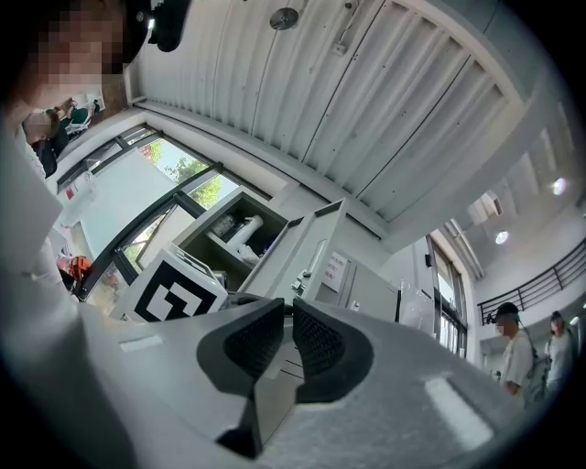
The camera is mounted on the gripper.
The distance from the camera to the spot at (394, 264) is 130 centimetres.
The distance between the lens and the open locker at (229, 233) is 56 centimetres.
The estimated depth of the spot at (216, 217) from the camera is 48 centimetres.
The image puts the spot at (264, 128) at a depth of 134 centimetres.
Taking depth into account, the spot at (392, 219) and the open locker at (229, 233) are 164 centimetres apart.
